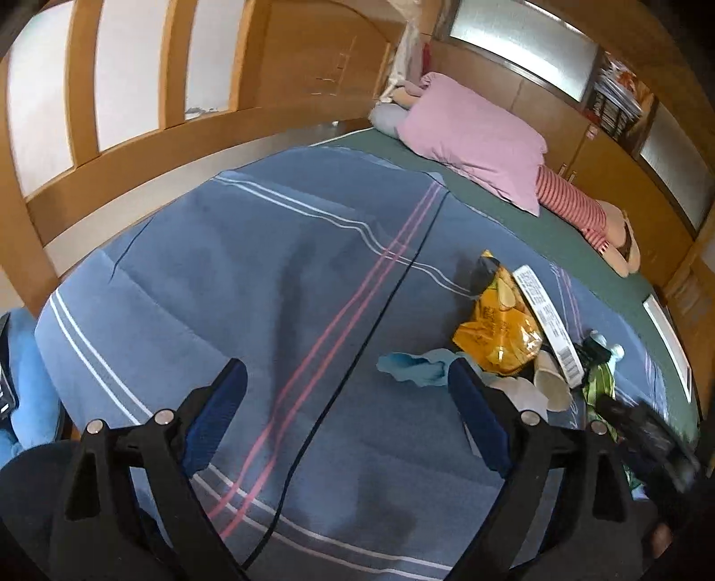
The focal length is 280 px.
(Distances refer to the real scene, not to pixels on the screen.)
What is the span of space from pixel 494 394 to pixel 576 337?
1.353 feet

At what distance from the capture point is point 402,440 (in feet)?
0.619

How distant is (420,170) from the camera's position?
619mm

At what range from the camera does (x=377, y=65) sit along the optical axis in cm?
67.7

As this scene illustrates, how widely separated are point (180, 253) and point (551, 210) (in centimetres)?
110.2

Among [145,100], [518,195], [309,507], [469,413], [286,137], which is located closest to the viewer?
[469,413]

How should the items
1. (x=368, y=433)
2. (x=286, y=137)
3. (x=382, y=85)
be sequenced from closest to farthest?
(x=368, y=433), (x=286, y=137), (x=382, y=85)

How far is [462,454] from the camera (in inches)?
7.32

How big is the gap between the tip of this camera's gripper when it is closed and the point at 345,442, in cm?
9.3

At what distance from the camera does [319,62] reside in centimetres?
46.9

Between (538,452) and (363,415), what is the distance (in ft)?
0.530

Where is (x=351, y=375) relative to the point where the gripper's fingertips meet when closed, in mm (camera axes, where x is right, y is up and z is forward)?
(5, -38, 90)

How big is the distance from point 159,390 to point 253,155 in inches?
18.10

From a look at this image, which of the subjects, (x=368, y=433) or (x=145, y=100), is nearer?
(x=368, y=433)

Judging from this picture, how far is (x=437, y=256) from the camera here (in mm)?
368

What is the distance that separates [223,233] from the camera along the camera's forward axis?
299mm

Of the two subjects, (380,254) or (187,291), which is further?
(380,254)

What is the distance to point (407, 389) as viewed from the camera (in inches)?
8.73

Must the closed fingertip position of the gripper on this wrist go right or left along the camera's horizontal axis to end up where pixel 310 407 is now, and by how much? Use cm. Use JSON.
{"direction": "left", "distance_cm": 2.6}

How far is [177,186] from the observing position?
352mm

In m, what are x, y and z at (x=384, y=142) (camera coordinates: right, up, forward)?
(0.111, 0.419, 0.715)

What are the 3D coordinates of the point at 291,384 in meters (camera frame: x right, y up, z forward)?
(-0.042, -0.075, 0.202)

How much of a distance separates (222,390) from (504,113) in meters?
1.120

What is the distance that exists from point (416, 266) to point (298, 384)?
0.212 meters

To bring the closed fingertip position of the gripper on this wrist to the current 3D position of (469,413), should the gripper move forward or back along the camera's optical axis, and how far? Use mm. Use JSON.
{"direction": "back", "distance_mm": 43}

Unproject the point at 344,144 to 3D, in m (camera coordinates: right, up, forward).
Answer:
(-0.004, 0.363, 0.631)

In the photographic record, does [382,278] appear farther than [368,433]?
Yes
